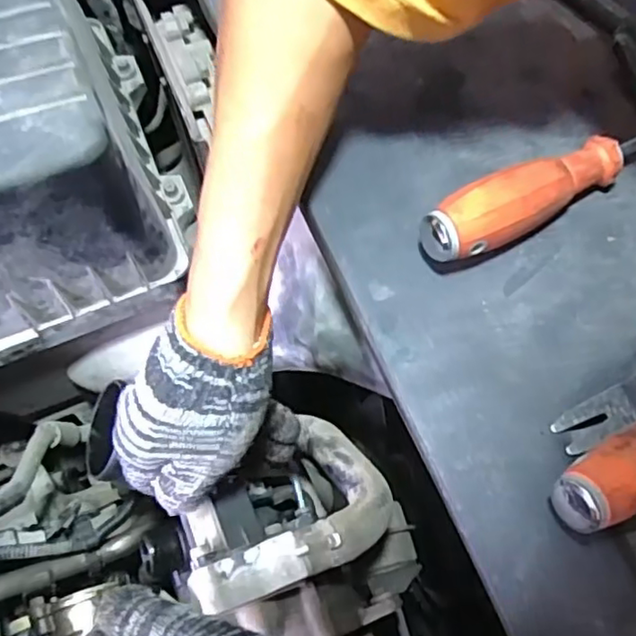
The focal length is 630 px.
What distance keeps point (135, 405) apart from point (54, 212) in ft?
0.374

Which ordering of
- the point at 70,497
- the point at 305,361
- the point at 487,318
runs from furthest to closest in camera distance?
the point at 70,497 → the point at 305,361 → the point at 487,318

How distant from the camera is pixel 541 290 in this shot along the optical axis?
1.064ft

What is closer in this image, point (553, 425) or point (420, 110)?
point (553, 425)

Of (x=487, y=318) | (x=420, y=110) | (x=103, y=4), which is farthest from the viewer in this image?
(x=103, y=4)

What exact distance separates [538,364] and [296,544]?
0.519 ft

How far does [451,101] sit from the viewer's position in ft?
1.262

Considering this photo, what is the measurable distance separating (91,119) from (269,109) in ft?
0.331

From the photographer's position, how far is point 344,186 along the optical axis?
1.170ft

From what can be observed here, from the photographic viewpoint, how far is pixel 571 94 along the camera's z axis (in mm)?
406

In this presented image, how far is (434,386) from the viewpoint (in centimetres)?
30.2

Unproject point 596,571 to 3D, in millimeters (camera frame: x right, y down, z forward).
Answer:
(120, 109, 259)

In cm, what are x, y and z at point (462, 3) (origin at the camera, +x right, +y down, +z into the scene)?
(5.9, -12.7, 26.8)

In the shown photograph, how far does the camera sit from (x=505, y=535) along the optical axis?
270mm

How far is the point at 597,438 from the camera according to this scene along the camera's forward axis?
0.288m

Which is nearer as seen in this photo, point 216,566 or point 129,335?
point 216,566

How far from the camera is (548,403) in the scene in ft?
0.968

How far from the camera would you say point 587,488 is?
0.248m

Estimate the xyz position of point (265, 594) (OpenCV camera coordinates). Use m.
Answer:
(-0.028, 0.147, 0.328)

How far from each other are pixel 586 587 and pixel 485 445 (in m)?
0.073

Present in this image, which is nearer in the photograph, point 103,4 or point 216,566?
point 216,566

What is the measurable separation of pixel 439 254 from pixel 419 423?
85 millimetres

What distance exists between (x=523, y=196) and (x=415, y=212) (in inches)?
2.44
